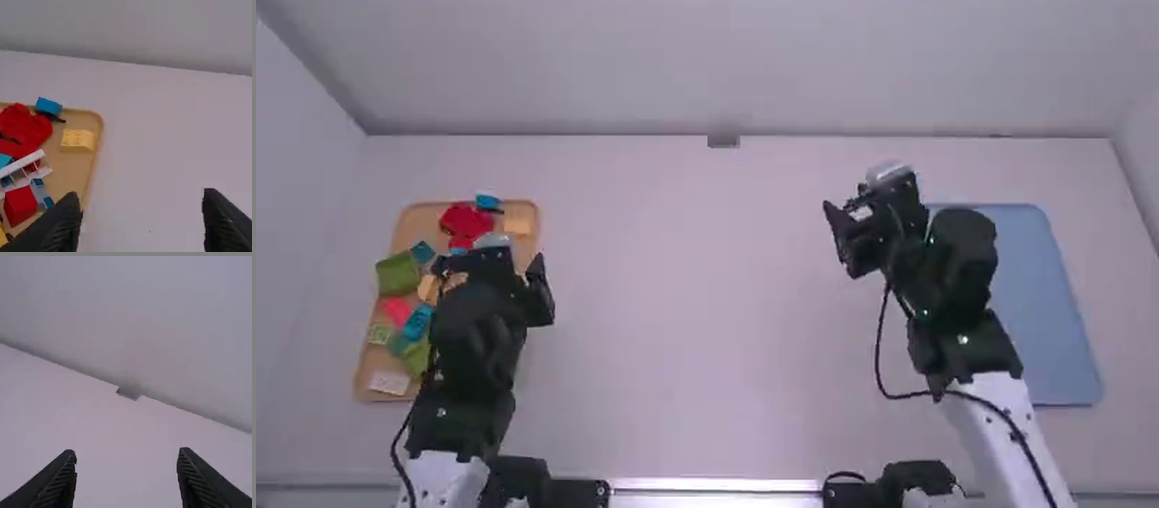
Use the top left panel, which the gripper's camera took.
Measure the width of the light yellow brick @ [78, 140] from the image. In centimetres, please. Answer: 3.4
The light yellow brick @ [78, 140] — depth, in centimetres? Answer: 37.6
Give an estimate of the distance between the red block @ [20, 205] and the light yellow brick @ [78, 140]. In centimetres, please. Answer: 11.8
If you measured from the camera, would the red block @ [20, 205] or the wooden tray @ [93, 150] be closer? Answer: red block
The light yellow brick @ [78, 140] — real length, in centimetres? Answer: 4.9
